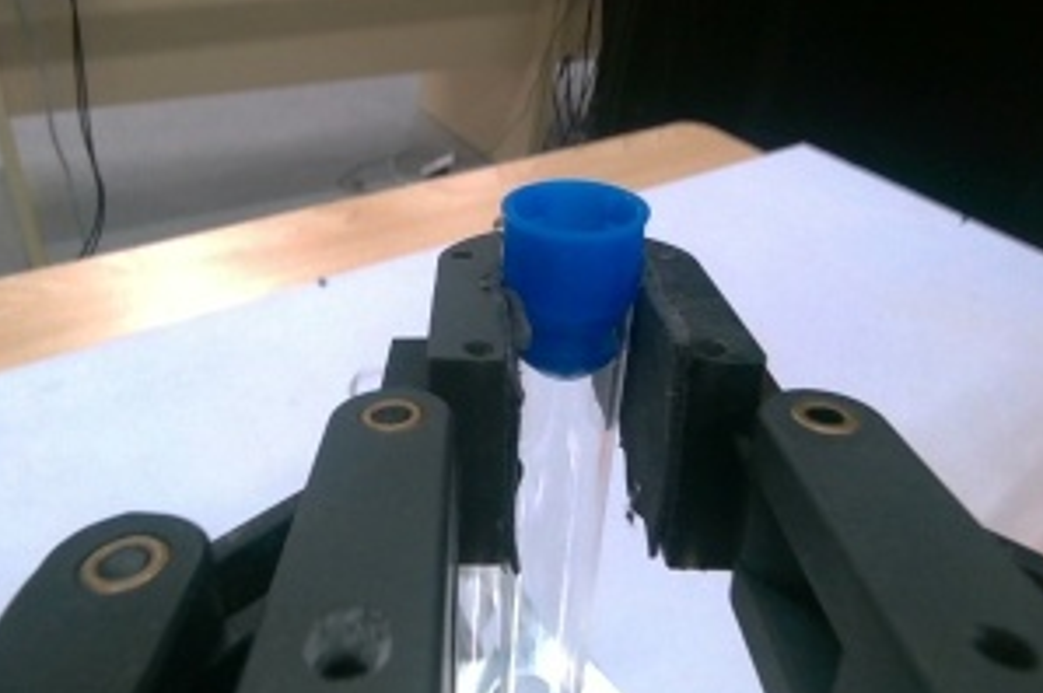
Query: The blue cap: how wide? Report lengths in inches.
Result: Just about 0.6 inches.
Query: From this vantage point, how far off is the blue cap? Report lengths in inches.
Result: Around 3.6 inches.
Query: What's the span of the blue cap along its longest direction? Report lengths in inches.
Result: 1.0 inches.
